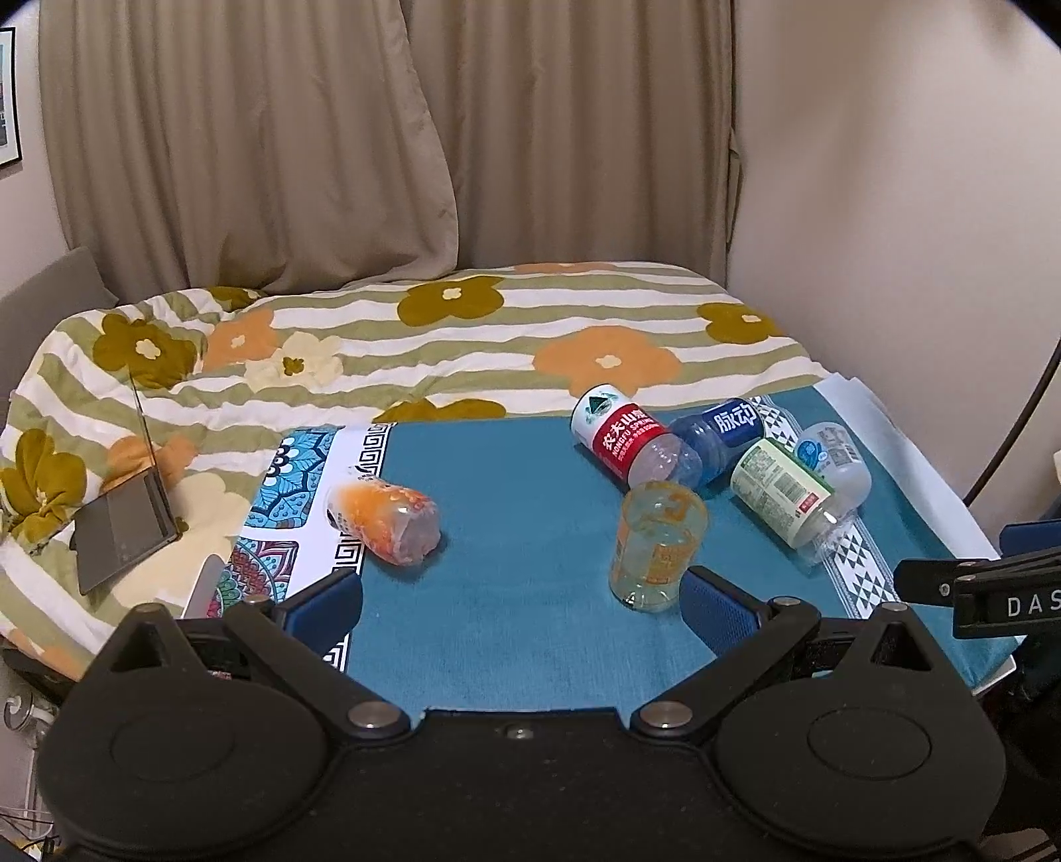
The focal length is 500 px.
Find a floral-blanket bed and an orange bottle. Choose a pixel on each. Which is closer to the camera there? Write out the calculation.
Floral-blanket bed: at (431, 343), depth: about 104.1 cm
Orange bottle: at (388, 523), depth: about 35.4 cm
Compare the depths: 35.4 < 104.1
Answer: orange bottle
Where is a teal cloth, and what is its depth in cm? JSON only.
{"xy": [518, 503], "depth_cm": 43.8}
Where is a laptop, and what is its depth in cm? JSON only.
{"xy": [129, 512], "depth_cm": 67.3}
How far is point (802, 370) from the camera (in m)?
0.849
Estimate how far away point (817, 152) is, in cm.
87.9
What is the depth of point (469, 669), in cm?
31.9
